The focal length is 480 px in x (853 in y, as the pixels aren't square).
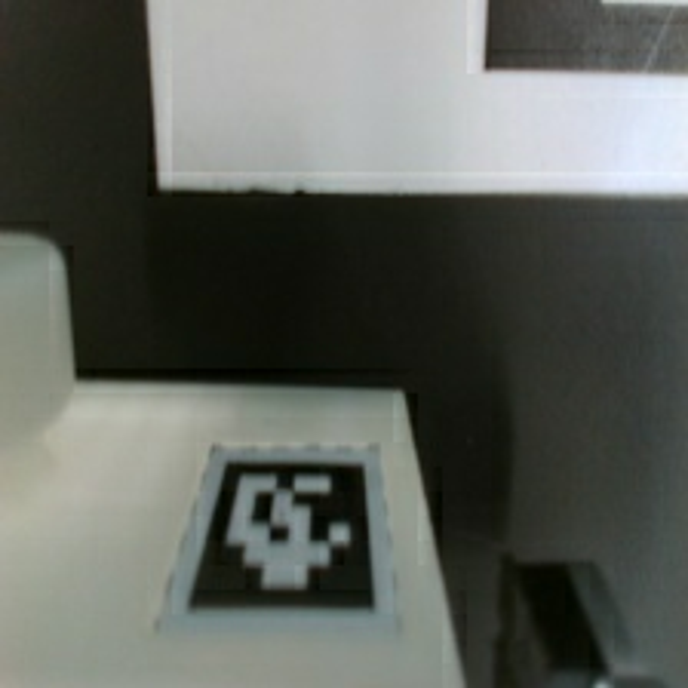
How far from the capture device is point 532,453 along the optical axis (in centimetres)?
8.9

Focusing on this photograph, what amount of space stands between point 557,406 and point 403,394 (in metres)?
0.028

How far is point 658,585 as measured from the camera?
0.309 ft

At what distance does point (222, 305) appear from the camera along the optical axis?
0.271ft

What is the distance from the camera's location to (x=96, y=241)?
0.264 feet

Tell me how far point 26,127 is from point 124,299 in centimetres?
2.1

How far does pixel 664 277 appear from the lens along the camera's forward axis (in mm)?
85

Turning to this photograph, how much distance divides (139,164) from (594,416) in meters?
0.082

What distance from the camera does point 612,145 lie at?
80mm

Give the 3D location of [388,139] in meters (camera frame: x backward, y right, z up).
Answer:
(-0.079, 0.006, 0.018)

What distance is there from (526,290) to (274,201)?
44 millimetres

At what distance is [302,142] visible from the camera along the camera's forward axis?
78 millimetres

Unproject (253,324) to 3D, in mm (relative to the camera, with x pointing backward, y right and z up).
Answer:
(-83, -16, 1)

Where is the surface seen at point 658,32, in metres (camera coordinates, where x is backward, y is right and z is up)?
(-0.077, 0.049, 0.027)

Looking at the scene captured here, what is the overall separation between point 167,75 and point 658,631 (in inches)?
4.22

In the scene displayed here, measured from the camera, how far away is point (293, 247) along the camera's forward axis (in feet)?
0.267

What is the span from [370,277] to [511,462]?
0.033 m

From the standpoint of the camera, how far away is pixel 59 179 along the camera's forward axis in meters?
0.079
